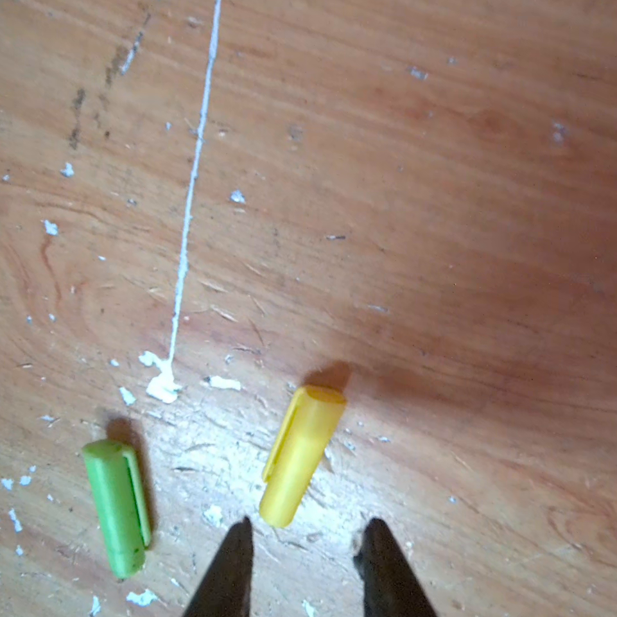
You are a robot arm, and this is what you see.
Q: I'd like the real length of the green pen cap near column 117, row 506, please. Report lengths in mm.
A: Around 43 mm.
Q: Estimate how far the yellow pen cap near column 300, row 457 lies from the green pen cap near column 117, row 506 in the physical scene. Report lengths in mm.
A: Around 65 mm.
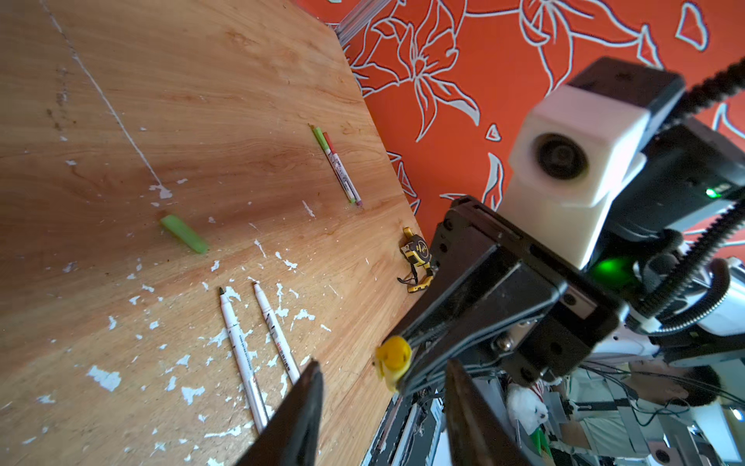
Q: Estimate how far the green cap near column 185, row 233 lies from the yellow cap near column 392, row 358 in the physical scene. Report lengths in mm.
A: Around 226 mm.
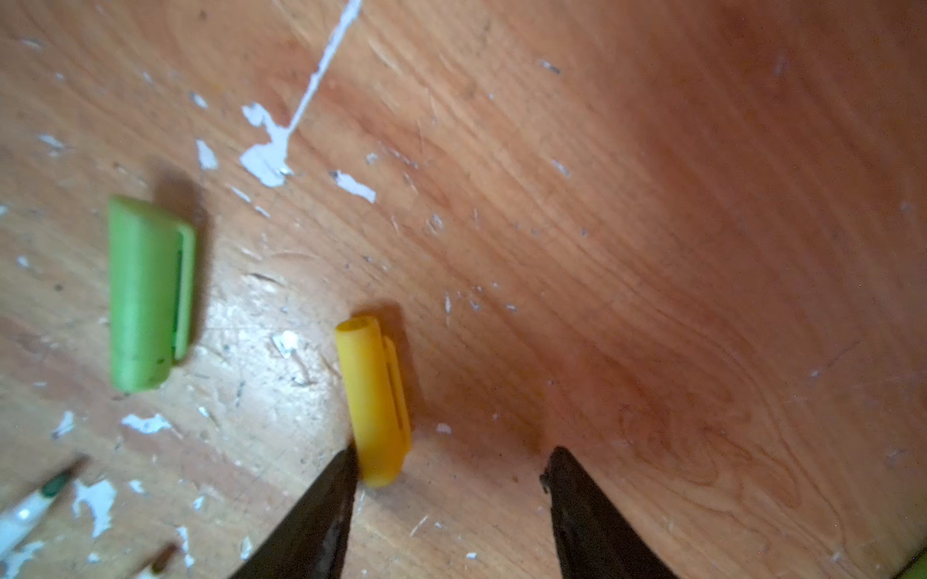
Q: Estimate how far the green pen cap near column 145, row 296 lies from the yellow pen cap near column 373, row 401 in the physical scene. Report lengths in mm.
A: Around 56 mm.
